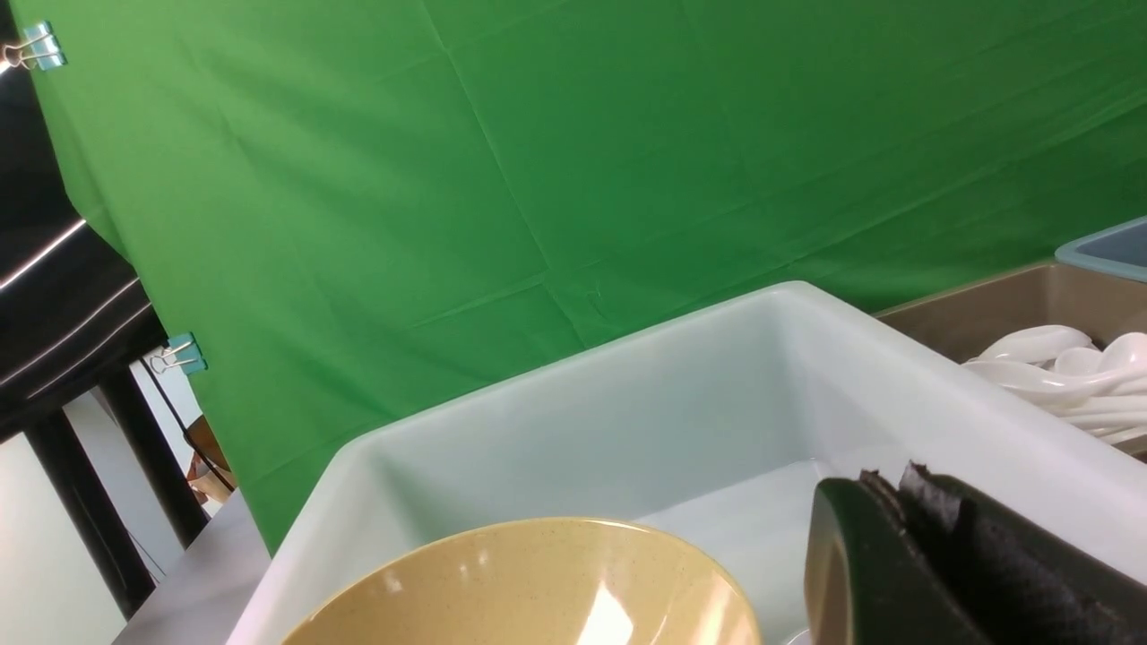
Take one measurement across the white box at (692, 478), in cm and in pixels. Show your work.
Physical span: about 44.5 cm
Edge pixels: (280, 549), (1053, 417)
Span in the image = sqrt((1053 - 280)^2 + (549 - 417)^2) = 784 px
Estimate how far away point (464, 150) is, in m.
0.66
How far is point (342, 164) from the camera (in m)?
0.65
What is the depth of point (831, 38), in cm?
66.0
